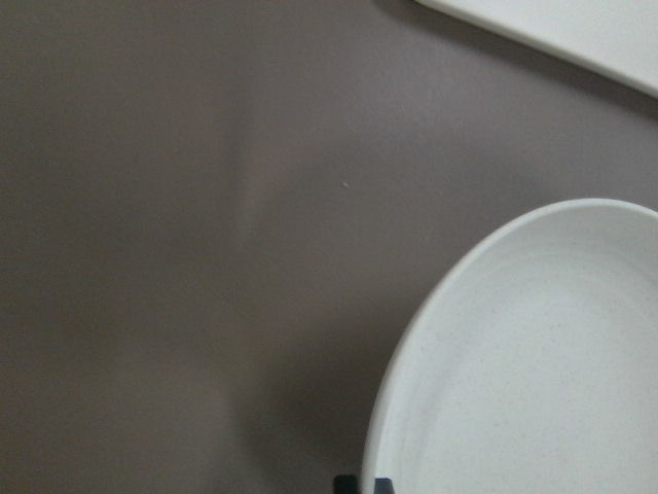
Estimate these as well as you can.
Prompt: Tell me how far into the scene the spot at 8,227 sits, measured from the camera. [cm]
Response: The spot at 8,227 sits about 16.6 centimeters away.

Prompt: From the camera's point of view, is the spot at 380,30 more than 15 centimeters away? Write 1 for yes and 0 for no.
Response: 1

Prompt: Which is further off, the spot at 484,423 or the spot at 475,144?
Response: The spot at 475,144 is deeper.

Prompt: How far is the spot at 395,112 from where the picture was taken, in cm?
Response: Around 21.1 centimeters.

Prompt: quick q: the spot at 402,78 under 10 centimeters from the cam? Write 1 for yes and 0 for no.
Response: 0

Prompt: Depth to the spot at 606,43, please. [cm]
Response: It's roughly 24.5 centimeters from the lens.

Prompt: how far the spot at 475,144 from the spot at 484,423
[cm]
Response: Somewhere around 12.2 centimeters.

